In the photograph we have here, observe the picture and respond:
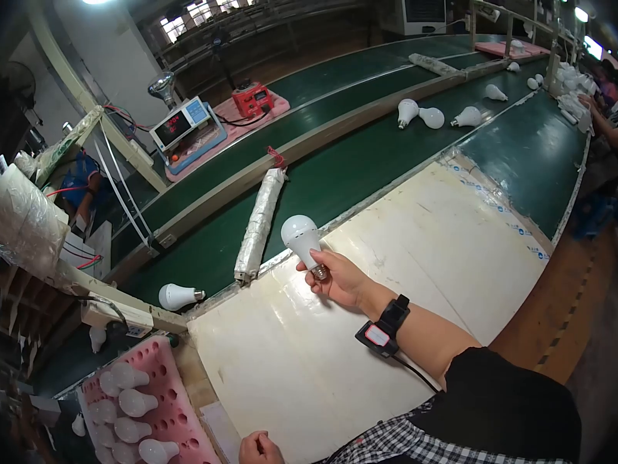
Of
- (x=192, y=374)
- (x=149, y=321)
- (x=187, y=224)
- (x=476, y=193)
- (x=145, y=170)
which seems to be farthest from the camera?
(x=145, y=170)

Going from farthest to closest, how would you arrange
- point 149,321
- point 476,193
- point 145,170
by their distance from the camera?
point 145,170
point 476,193
point 149,321

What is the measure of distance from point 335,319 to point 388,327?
0.11 metres

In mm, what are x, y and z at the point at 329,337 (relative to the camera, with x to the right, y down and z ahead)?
(37, 191, 400)

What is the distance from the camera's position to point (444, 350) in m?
0.28

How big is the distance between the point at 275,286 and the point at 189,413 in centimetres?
35.6

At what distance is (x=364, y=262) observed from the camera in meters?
0.46

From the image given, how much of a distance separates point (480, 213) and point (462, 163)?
16.4 centimetres

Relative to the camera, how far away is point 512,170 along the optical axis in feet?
1.57

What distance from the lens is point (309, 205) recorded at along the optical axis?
574 mm

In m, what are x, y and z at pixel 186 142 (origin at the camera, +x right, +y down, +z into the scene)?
(-0.502, -0.368, 0.831)

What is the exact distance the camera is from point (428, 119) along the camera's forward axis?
59.4 centimetres

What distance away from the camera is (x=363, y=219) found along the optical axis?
50.8 centimetres

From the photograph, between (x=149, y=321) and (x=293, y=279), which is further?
(x=293, y=279)

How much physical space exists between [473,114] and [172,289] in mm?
993

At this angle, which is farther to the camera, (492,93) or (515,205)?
(492,93)

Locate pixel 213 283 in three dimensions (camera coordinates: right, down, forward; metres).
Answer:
(-0.227, 0.122, 0.519)

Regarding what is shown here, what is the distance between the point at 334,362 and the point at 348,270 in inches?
6.59

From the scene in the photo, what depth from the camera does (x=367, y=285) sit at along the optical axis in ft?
1.22

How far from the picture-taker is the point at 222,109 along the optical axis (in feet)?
2.99

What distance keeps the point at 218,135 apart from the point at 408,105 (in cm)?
67.8

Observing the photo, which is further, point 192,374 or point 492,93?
point 492,93

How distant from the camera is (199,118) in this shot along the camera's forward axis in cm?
70.2
